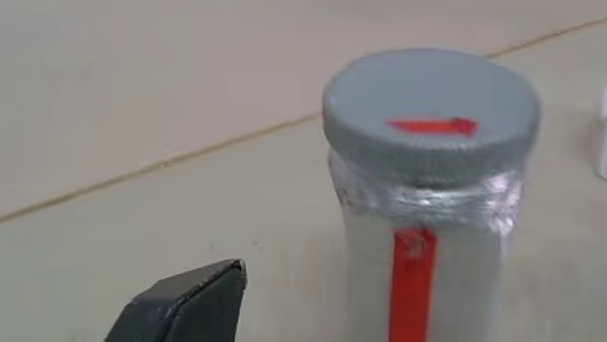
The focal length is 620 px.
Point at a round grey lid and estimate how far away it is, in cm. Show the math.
Pixel: (424, 117)
Opposite edges: (323, 118), (538, 118)
Apparent span = 538 - 323 = 215 px
Physical span ~ 4.6 cm
Distance = focal length * physical span / apparent span = 620 * 4.6 / 215 = 13.3 cm
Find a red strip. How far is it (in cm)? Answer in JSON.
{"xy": [413, 243], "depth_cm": 13.6}
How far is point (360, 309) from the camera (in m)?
0.155
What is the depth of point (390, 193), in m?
0.130
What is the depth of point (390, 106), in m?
0.135
